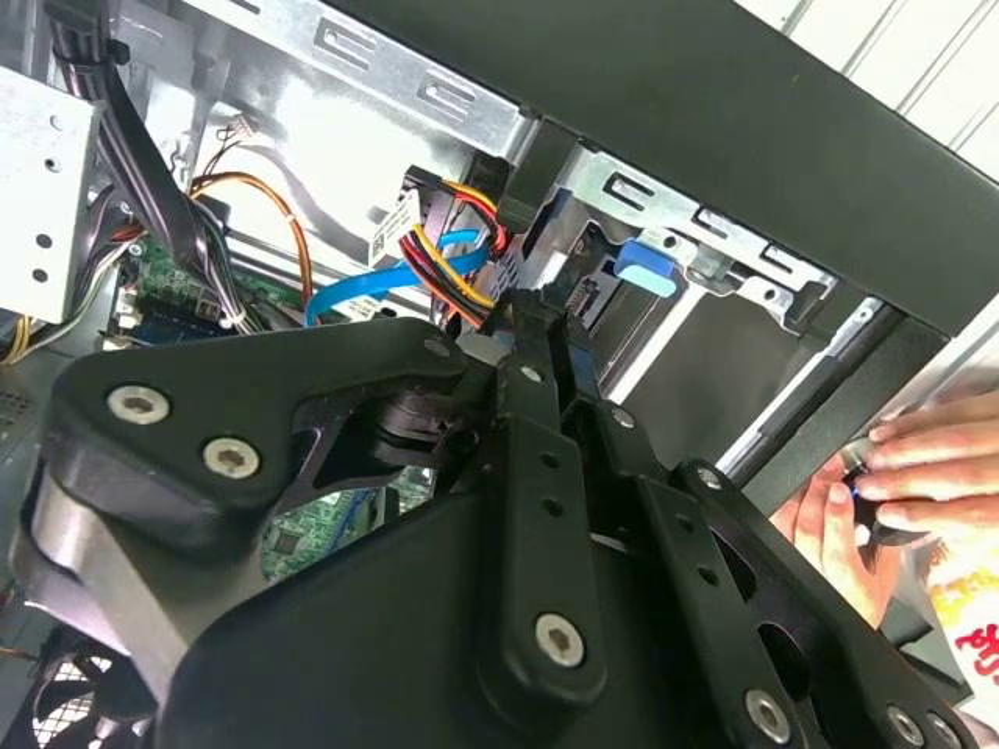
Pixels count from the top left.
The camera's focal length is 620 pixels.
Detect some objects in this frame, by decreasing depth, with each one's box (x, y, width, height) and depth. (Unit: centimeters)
- green circuit board: [262, 468, 172, 112], 41.9 cm
- black computer fan: [3, 630, 153, 119], 34.9 cm
- green circuit board: [137, 239, 164, 82], 30.7 cm
- orange wire: [190, 172, 124, 134], 28.0 cm
- orange wire: [111, 225, 33, 17], 27.2 cm
- black cable bundle: [44, 0, 220, 332], 14.6 cm

